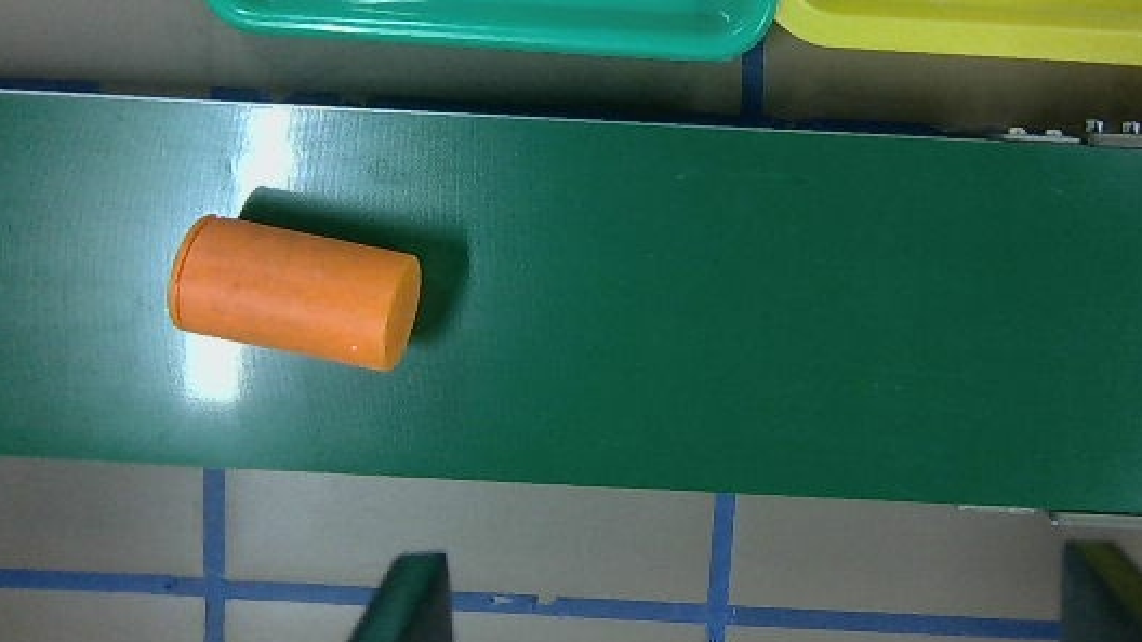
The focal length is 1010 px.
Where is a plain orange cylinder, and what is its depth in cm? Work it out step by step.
Location: (249, 282)
Edges: (173, 267), (414, 316)
Size in the image = √((414 − 173)² + (316 − 267)²) = 246 px
Physical size ≈ 9.1 cm
Depth = focal length × physical size ÷ size in the image = 1010 × 9.1 ÷ 246 = 37.4 cm
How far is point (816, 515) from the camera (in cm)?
48.5
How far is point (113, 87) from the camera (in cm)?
46.3
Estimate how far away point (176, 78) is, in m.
0.463
